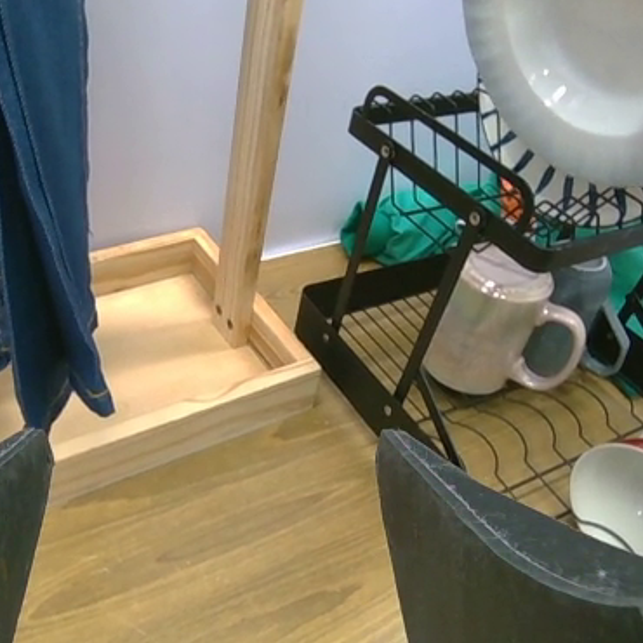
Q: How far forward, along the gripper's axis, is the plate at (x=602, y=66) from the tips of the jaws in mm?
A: 350 millimetres.
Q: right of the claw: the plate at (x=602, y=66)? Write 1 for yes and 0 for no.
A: 1
